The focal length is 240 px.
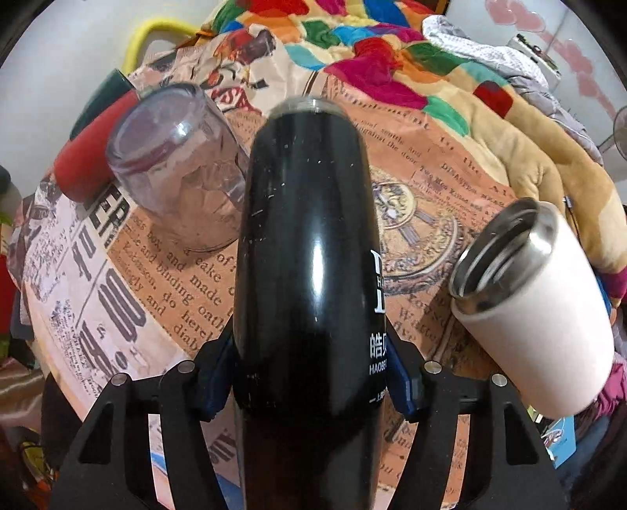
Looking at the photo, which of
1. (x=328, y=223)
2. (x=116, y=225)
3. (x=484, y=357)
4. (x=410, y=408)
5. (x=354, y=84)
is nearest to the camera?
(x=410, y=408)

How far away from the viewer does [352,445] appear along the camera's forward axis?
64mm

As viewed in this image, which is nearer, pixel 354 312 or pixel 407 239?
pixel 354 312

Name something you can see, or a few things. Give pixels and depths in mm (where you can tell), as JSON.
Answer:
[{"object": "newspaper-print cloth", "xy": [164, 306], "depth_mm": 140}, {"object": "black flask", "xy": [309, 251], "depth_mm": 82}, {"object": "white steel-lined cup", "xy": [537, 314]}]

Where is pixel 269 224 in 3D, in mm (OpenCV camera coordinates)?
(-13, -13, 87)

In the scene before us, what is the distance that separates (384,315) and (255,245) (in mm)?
56

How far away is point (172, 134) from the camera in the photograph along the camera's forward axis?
7.6 centimetres

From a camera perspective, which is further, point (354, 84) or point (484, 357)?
point (354, 84)

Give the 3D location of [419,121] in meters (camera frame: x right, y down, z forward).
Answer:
(0.147, -0.178, 0.251)

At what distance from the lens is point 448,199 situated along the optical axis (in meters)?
0.263

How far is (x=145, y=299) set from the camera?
14.1 cm

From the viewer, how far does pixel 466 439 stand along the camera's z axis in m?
0.110

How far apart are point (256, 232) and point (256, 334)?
1.47 inches

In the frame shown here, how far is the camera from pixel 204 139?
0.283ft

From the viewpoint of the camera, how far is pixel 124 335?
5.32 inches

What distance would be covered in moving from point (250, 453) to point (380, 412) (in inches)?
2.00

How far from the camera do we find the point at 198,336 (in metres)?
0.135

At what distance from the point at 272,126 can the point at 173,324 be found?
131 millimetres
